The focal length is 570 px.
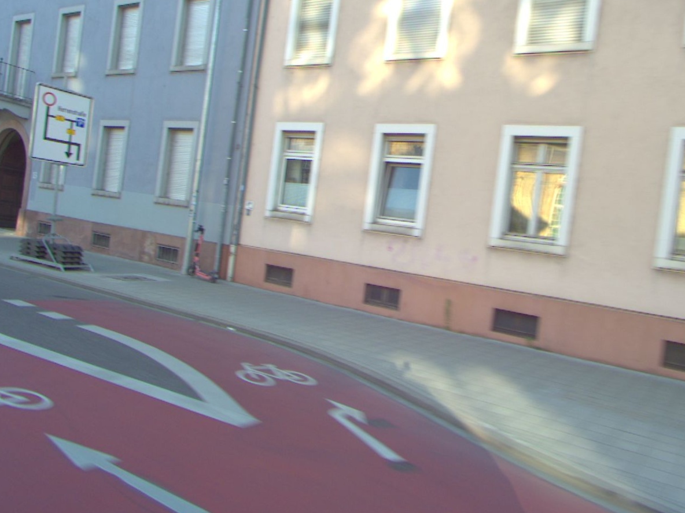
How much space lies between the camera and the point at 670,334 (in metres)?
8.35

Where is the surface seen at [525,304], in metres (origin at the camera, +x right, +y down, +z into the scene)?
(3.19, 0.80, 9.69)

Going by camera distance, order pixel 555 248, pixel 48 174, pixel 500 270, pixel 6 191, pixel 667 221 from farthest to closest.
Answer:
pixel 6 191 → pixel 48 174 → pixel 500 270 → pixel 555 248 → pixel 667 221

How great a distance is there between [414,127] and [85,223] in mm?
11123

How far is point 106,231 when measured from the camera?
16.9 meters

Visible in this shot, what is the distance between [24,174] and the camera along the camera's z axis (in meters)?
22.2

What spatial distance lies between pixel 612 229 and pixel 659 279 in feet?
3.42

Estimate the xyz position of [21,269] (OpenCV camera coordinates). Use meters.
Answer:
(-6.77, 0.27, 12.81)

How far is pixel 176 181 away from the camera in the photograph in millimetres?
15603

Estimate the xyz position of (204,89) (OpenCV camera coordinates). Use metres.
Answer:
(-3.48, -4.12, 14.93)

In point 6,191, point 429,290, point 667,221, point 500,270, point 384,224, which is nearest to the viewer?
point 667,221

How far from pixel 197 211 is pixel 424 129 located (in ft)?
21.5

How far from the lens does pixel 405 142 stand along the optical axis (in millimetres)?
11912

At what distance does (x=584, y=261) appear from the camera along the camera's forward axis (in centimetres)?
922

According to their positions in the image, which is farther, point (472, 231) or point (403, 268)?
point (403, 268)

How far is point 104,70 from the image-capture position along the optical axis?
17451mm

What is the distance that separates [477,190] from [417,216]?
1319mm

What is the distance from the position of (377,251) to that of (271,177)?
11.2ft

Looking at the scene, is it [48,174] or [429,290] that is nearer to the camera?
[429,290]

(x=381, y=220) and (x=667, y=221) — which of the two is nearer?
(x=667, y=221)

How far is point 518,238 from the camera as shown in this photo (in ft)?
33.0

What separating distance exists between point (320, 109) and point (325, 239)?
2.79 metres

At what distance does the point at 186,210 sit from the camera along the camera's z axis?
1508cm
